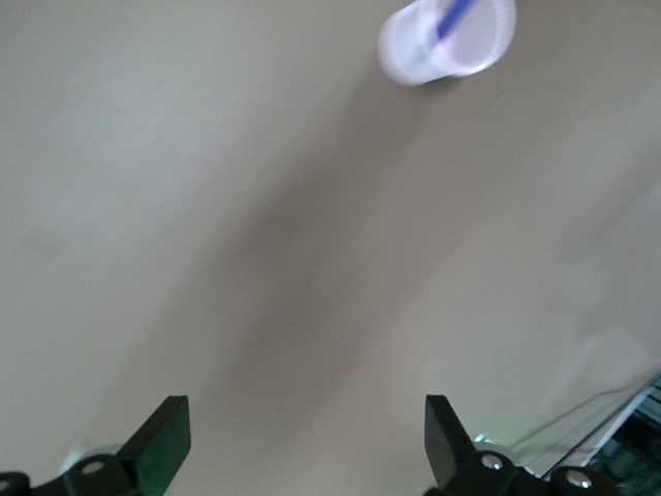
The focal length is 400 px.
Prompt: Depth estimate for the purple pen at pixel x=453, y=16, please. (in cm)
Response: 36.9 centimetres

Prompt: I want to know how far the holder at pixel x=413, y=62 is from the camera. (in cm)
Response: 41.2 centimetres

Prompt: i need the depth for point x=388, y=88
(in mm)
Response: 447 millimetres

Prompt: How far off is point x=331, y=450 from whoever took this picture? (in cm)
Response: 55.8 centimetres

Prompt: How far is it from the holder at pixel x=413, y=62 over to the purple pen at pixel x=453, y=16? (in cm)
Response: 5.7 centimetres

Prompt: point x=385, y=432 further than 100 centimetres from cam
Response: No

